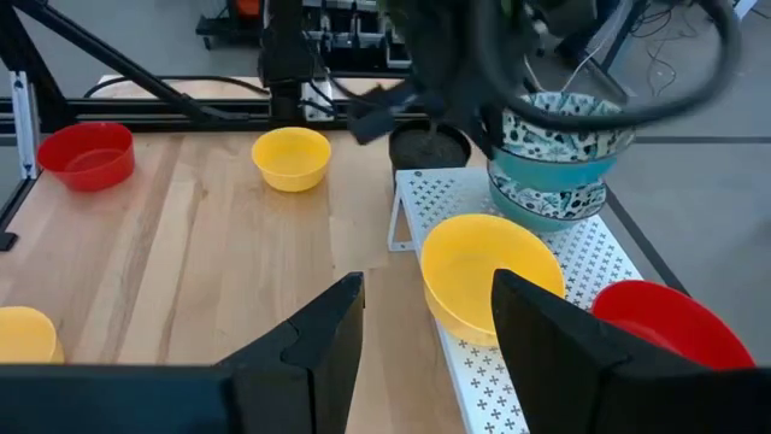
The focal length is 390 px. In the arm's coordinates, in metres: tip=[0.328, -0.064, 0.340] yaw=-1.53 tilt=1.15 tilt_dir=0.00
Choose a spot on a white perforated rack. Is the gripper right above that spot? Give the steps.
White perforated rack: at (440, 193)
Going straight down, the gripper lands: below the picture
Gap right in the picture ≈ 0.065 m
Gap up in the picture ≈ 0.271 m
Picture right, in the arm's axes = (cos(yaw), sin(yaw)) = (cos(-1.53), sin(-1.53)) = (0.041, -0.999)
Picture up, in the arm's axes = (-sin(yaw), cos(yaw)) = (0.999, 0.041)
Move = gap right × picture right + gap up × picture up = 0.065 × (0.041, -0.999) + 0.271 × (0.999, 0.041) = (0.273, -0.054) m
Target = tip + move = (0.328, -0.064) + (0.273, -0.054) = (0.601, -0.118) m
Length of the move = √(0.273² + (-0.054)²) = 0.278 m
Lined up (within 0.02 m)? 0.278 ≥ 0.02, so no
